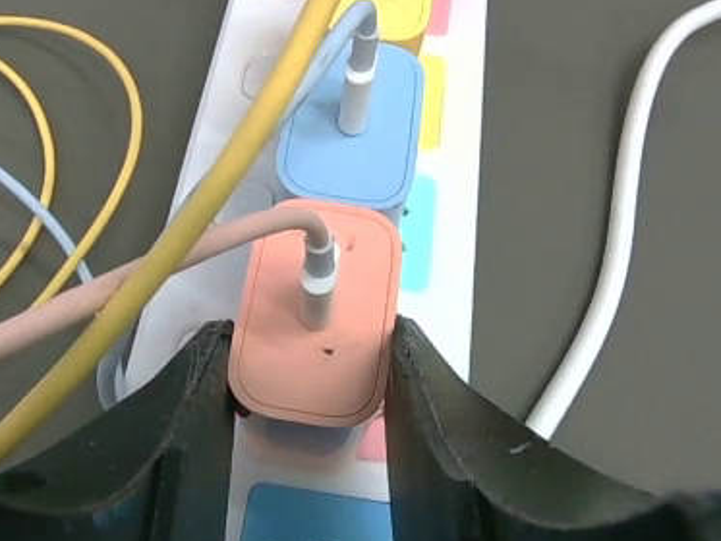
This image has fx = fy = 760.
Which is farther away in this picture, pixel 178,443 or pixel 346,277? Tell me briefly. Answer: Pixel 346,277 lies farther out.
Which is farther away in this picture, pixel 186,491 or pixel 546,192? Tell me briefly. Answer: Pixel 546,192 lies farther out.
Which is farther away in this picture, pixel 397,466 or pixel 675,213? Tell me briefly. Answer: Pixel 675,213 lies farther out.
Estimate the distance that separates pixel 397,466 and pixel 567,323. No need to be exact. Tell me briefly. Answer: roughly 11cm
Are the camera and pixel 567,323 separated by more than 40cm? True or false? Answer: false
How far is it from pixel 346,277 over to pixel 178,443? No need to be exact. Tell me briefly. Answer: I'd say 6cm.
